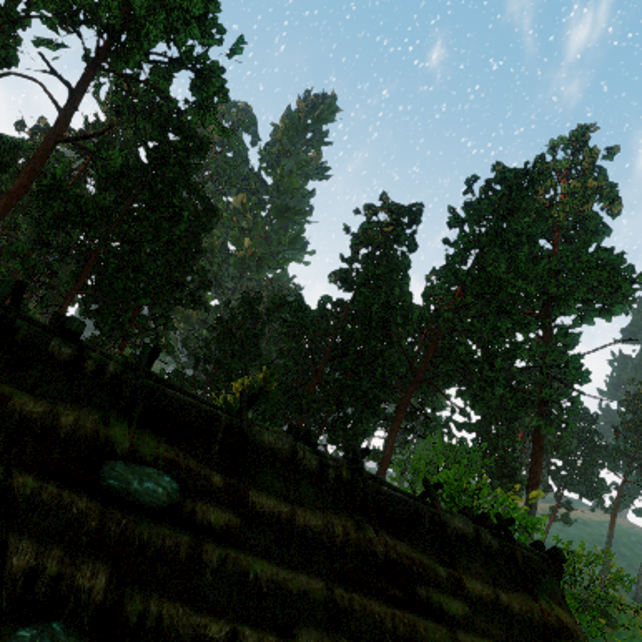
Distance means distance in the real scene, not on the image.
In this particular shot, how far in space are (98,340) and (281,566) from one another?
34.6 m

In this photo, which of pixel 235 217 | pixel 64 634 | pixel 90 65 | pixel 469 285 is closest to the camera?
pixel 64 634

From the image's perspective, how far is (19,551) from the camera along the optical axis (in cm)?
447

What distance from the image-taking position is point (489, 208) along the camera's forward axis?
52.0 metres

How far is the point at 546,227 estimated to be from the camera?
6298 centimetres

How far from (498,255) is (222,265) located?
41.6 meters

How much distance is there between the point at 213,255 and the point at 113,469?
7166 centimetres

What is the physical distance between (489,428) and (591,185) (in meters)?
27.6

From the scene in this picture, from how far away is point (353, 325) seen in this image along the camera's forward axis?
167 feet

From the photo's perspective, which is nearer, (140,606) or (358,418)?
(140,606)

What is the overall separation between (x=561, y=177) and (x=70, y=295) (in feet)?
188

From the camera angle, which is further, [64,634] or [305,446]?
[305,446]

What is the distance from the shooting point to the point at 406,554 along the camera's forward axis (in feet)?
26.1

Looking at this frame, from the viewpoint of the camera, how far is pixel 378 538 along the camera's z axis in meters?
7.80

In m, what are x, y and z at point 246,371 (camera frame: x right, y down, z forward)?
(-6.88, 4.81, 48.06)

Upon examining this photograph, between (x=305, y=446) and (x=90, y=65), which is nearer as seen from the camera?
(x=305, y=446)

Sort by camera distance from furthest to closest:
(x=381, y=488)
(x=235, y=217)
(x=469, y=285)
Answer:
(x=235, y=217), (x=469, y=285), (x=381, y=488)

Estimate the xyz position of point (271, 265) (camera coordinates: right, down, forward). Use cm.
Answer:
(-756, -792, 8015)

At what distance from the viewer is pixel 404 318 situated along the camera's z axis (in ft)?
165

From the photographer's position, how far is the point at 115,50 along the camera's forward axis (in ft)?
128

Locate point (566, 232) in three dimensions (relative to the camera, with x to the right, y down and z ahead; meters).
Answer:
(27.28, -9.56, 63.85)

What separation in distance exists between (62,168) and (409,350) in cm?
3501

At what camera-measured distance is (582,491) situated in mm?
71513
